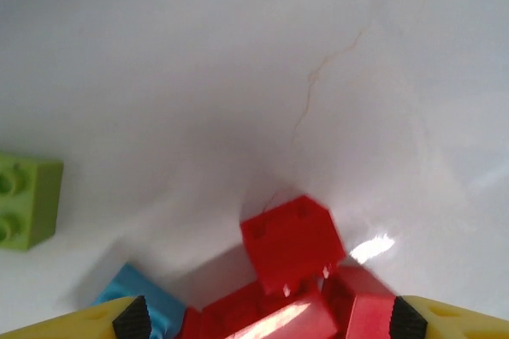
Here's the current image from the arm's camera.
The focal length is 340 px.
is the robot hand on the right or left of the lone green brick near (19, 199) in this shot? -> Right
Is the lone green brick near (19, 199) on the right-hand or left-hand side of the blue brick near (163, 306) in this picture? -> Left
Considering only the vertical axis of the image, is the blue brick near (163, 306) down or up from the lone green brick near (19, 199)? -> Down
